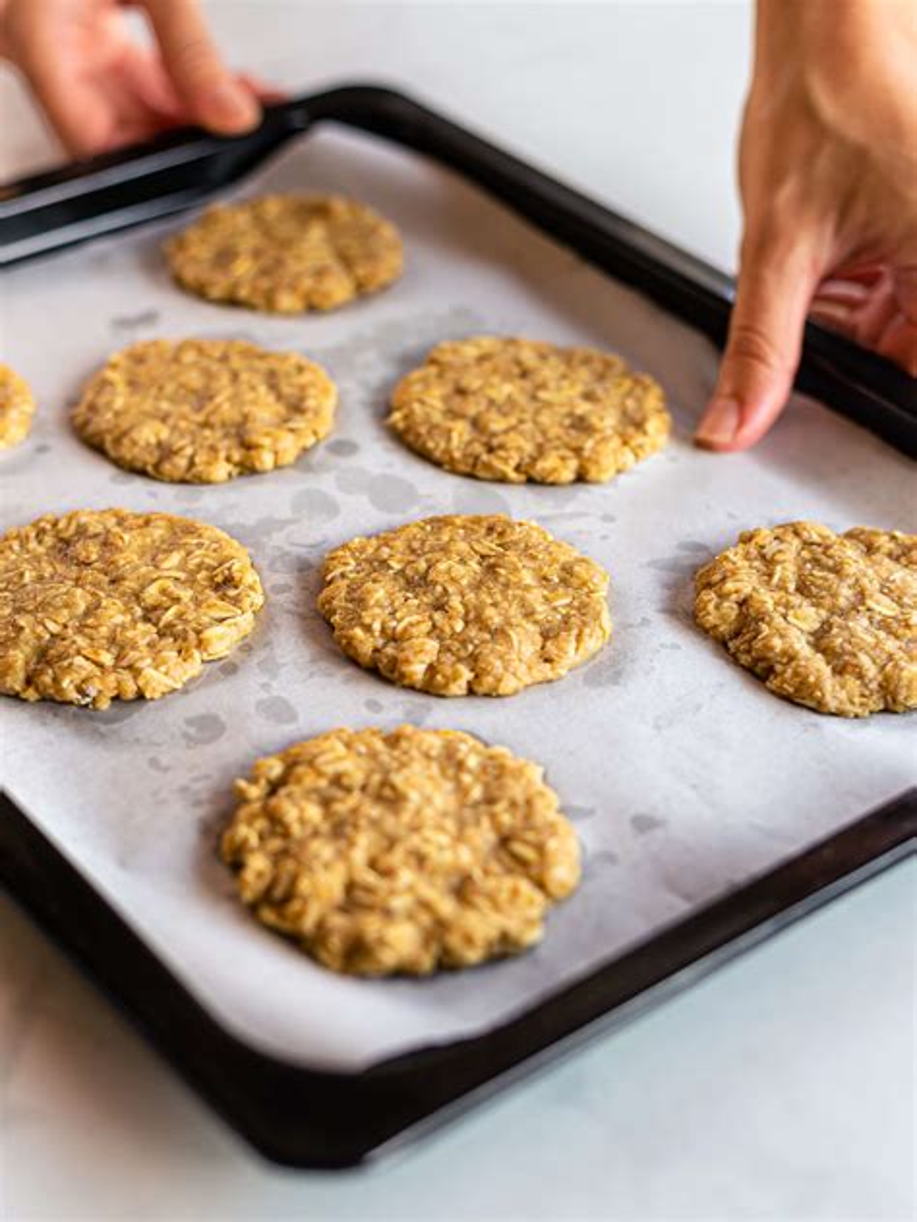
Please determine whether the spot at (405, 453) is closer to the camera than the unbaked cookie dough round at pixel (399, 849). no
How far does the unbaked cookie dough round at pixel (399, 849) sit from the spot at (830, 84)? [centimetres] Around 26 cm.
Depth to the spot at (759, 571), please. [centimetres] It's 60 cm away.
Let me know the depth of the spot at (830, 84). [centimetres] Roughly 65 cm.
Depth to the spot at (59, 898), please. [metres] The depth is 0.51 m.
